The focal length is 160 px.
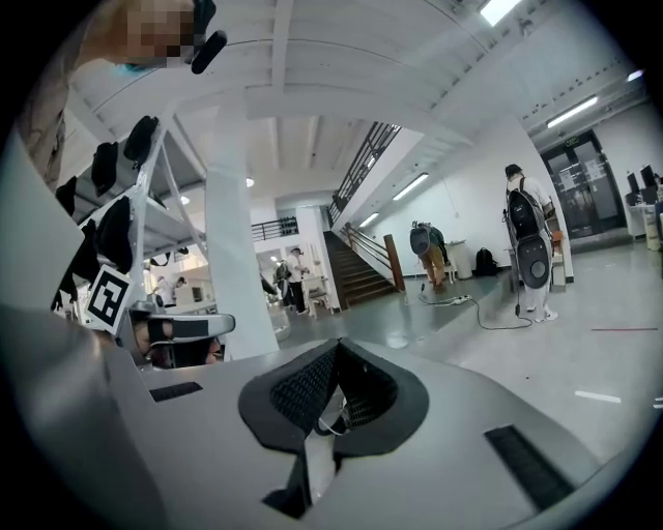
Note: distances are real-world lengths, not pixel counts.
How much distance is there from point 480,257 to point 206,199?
3.79 meters

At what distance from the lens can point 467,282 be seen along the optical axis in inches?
91.48

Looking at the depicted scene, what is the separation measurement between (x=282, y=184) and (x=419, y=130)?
21.155ft

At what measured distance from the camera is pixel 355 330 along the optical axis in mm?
1772

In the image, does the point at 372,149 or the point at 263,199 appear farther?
the point at 263,199

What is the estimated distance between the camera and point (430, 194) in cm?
336.1

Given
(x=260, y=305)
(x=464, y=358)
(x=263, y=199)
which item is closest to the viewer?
(x=260, y=305)

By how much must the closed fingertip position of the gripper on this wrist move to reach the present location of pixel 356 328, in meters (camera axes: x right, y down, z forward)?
(0.224, 0.736, 1.710)

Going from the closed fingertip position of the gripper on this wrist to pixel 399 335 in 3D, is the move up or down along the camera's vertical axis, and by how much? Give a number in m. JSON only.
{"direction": "down", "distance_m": 0.627}

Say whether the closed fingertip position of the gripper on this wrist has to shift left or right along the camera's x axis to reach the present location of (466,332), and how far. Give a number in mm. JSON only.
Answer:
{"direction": "right", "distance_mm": 1366}

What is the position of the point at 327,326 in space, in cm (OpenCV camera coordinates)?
(-16.1, 90.1, 215.2)

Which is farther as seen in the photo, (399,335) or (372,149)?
(372,149)

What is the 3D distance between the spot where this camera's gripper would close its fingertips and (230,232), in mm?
889

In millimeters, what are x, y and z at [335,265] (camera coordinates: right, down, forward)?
(-74, 26, 2954)

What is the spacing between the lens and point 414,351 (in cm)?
111.7

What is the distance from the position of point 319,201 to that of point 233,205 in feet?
22.59

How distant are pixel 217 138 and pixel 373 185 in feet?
10.66

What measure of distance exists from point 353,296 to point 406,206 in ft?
10.15

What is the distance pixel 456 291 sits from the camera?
2.08 metres

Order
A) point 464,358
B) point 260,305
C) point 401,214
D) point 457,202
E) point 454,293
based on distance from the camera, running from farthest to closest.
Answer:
point 401,214
point 457,202
point 454,293
point 464,358
point 260,305

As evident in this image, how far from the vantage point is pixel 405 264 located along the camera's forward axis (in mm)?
4846

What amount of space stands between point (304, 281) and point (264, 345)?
2.33 m

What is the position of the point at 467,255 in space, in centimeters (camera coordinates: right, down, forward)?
(270.1, -19.0, 273.3)

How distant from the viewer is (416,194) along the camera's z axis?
3.77m

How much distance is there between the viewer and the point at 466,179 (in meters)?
2.38

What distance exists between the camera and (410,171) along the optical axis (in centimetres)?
319.6

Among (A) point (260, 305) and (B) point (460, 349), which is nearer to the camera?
(A) point (260, 305)
